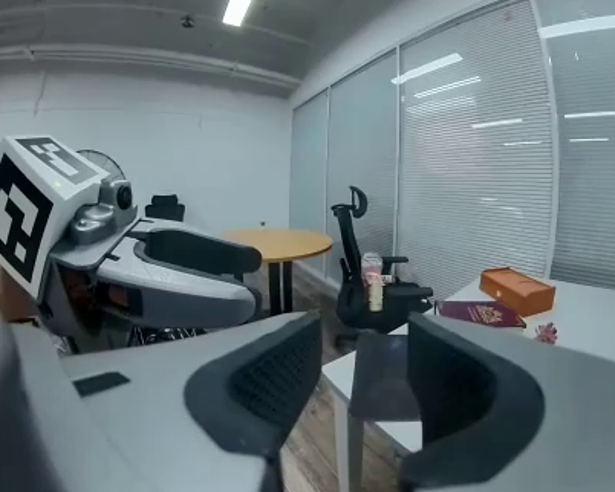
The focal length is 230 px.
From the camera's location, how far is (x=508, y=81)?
0.75 m

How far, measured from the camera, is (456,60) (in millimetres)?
982

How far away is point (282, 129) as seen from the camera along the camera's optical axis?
3340mm

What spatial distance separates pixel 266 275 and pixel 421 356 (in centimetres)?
288.7

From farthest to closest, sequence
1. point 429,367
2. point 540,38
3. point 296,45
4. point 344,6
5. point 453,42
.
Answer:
point 296,45 → point 344,6 → point 453,42 → point 540,38 → point 429,367

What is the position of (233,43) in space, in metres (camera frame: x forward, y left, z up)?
(2.557, 1.238, 2.773)

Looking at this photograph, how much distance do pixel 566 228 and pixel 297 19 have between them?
3819mm

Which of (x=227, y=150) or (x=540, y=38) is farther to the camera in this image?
(x=227, y=150)

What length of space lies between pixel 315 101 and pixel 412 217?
209.2cm

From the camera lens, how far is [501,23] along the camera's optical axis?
0.65 m

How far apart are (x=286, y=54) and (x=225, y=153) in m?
1.85

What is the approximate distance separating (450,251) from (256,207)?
2.78m

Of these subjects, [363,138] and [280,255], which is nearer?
[280,255]

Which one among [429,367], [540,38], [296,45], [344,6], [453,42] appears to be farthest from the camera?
[296,45]

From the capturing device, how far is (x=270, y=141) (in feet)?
10.87

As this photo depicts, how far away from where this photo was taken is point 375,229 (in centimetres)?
195.6

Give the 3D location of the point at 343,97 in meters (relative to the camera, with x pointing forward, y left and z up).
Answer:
(2.112, -0.324, 1.582)

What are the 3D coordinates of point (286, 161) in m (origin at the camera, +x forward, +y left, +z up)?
(3.482, 0.357, 1.304)

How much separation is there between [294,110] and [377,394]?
3680 mm

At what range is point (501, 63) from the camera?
749 mm

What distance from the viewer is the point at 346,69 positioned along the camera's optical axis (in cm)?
199.2

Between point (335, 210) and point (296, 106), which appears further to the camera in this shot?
point (296, 106)

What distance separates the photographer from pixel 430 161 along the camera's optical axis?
1.35 metres
